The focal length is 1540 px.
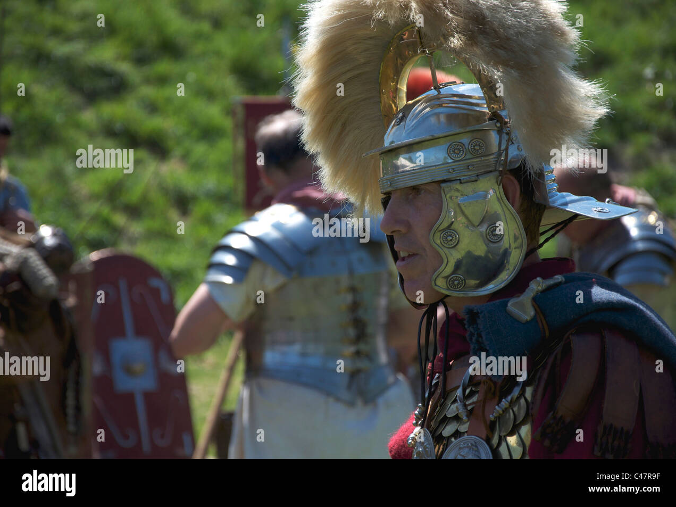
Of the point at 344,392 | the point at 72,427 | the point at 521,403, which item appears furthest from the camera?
the point at 72,427

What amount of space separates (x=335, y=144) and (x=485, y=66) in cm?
83

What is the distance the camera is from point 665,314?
7.66 m

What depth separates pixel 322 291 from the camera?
6285 millimetres

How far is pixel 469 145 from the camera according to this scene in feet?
10.6

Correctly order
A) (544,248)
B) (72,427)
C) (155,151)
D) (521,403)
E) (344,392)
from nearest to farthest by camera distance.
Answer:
(521,403) → (344,392) → (72,427) → (544,248) → (155,151)

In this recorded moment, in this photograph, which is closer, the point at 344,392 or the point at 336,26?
the point at 336,26

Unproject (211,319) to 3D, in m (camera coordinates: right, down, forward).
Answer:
(-0.50, 0.26, 6.04)

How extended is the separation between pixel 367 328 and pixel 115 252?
3.04m

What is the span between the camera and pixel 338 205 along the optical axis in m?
6.89

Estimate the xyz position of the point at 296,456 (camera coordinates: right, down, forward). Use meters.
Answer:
(-0.17, 0.81, 6.20)

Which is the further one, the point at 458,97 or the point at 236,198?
the point at 236,198

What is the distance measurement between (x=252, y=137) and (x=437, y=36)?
22.8ft

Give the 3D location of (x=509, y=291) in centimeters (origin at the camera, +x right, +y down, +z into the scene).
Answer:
(36, 8, 323)

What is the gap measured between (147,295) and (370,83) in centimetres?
554

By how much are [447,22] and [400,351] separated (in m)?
5.52

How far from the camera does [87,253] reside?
50.9 feet

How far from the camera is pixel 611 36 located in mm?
20181

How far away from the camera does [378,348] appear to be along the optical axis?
655cm

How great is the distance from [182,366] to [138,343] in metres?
0.41

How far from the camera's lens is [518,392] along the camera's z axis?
297cm

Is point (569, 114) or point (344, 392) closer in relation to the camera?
point (569, 114)

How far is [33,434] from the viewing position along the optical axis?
7530 mm
